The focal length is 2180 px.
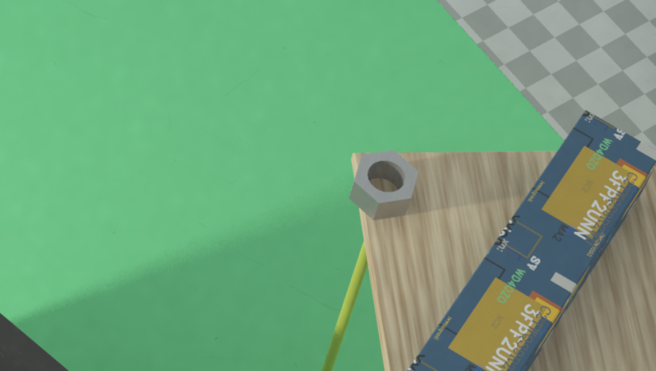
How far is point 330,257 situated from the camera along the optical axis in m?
1.498

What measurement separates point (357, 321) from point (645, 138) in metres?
0.991

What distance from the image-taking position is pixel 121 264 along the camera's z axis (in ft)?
4.813

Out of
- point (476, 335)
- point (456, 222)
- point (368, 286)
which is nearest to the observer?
point (476, 335)

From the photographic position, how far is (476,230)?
1.186 metres

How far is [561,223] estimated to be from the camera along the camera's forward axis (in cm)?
114.7

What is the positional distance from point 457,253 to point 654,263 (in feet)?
0.361

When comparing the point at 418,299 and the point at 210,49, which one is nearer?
the point at 418,299

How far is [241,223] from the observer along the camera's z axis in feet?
4.926

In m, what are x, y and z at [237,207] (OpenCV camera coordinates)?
(-0.063, 0.015, 1.508)

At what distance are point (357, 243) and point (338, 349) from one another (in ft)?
0.590

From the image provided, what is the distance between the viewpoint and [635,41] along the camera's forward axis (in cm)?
247.3

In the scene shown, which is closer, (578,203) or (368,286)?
(578,203)

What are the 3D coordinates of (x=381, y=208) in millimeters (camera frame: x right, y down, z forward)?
(29, 12, 1170)

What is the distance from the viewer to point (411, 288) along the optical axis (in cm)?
115.8

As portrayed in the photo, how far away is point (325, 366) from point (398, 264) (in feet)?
0.682

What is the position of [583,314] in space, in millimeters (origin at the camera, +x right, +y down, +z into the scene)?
(137, 69, 1167)

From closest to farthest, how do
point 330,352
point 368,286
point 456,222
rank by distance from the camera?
point 456,222, point 330,352, point 368,286

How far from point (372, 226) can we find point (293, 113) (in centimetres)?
39.5

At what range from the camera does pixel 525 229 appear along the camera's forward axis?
3.743ft

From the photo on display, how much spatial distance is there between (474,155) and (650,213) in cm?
10.3

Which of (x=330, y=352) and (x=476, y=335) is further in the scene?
(x=330, y=352)

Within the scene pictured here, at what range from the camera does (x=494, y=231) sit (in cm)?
118.8
